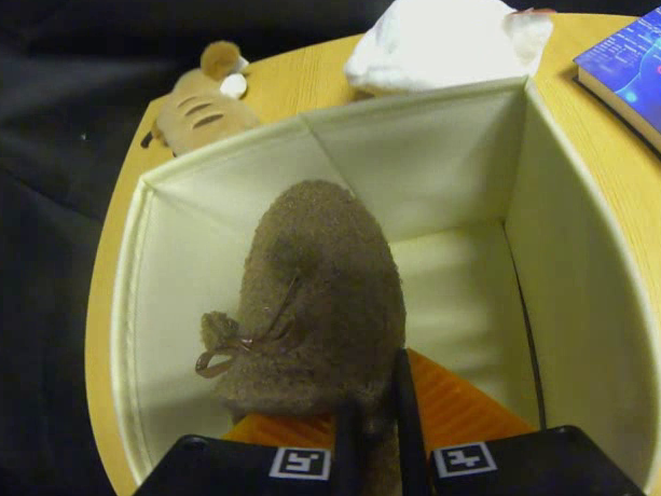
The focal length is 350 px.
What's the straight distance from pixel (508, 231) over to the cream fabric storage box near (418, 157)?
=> 4.5 inches
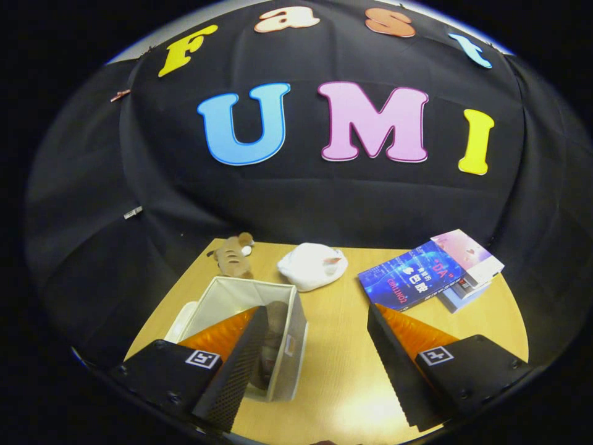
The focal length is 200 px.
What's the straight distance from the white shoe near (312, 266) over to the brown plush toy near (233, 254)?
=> 12.1 inches
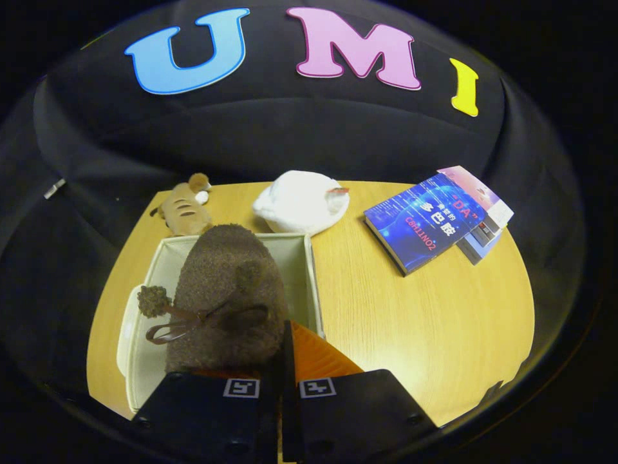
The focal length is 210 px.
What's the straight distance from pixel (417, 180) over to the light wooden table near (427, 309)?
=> 22.3 inches
